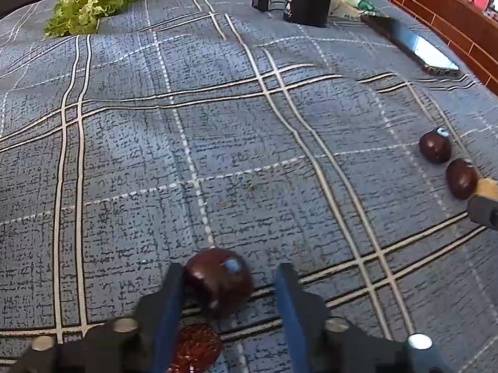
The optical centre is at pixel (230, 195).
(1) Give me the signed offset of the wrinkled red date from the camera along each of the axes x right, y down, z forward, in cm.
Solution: (-1.4, 5.9, 9.5)
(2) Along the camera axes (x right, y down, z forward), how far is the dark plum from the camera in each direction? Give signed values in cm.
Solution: (-0.5, 3.3, 10.7)
